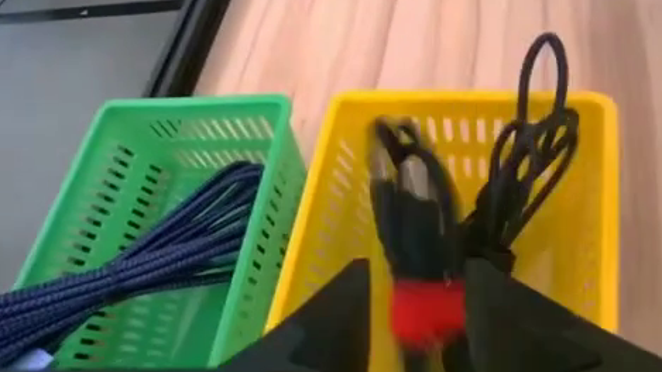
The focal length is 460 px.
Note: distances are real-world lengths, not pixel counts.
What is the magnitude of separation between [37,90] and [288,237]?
2120mm

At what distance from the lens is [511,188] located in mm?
162

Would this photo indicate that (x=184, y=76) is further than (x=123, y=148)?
Yes

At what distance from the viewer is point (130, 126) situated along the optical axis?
257mm

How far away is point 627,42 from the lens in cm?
22.7

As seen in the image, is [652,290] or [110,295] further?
[110,295]

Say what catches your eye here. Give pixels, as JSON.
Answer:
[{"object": "red tie", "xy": [426, 307]}]

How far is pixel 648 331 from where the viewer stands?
167 mm

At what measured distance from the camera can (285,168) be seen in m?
0.212

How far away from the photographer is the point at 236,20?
1.136 ft

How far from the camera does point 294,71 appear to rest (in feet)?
0.990

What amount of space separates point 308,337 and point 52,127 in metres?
2.034

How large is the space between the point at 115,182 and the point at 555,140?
0.717ft

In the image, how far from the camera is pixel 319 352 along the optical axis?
2.49 inches

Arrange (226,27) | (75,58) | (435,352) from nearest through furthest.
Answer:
(435,352) < (226,27) < (75,58)

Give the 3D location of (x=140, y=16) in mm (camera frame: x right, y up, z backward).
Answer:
(-763, 687, -1961)

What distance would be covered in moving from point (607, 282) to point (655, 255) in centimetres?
6.8

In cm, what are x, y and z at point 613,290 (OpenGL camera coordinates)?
(8.7, -3.3, -13.1)
